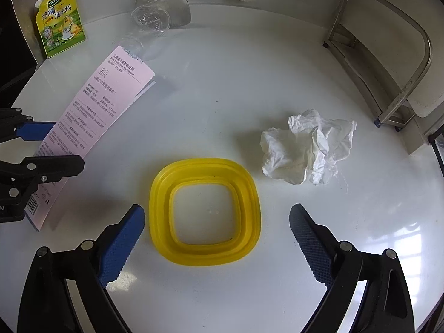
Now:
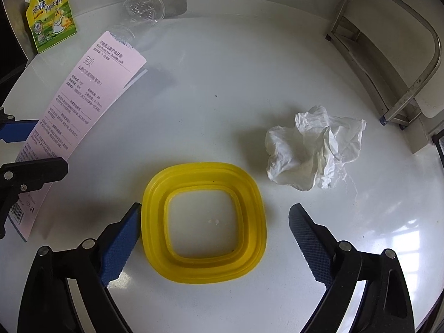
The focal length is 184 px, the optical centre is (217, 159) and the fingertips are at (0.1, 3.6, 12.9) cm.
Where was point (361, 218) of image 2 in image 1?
[356, 214]
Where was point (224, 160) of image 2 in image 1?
[223, 157]
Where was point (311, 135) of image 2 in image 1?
[304, 135]
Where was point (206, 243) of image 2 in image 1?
[206, 231]
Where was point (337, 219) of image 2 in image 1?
[333, 214]
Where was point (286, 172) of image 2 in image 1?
[281, 169]
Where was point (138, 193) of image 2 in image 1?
[146, 187]
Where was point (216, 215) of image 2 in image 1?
[216, 206]
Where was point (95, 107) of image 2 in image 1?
[110, 113]
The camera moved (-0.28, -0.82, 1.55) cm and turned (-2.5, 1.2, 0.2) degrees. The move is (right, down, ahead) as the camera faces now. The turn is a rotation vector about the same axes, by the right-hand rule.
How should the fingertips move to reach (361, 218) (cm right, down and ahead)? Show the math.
In image 1: (356, 214)
Lens distortion: too large to triangulate
Depth ≈ 12.3 cm
Right of the camera ≈ 13.0 cm
Down from the camera ≈ 5.3 cm
From the fingertips = (right, down, depth) - fingertips = (13.0, 5.3, 12.3) - (0.1, 3.6, 12.9) = (12.9, 1.7, -0.6) cm
Is that point where the fingertips would close? no
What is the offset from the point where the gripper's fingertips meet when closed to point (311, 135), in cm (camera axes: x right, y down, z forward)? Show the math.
In image 1: (304, 135)
Lens distortion: too large to triangulate
Depth ≈ 12.4 cm
Right of the camera ≈ 7.0 cm
Down from the camera ≈ -1.8 cm
From the fingertips = (right, down, depth) - fingertips = (7.0, -1.8, 12.4) - (0.1, 3.6, 12.9) = (6.9, -5.4, -0.5) cm
Is that point where the fingertips would close? no
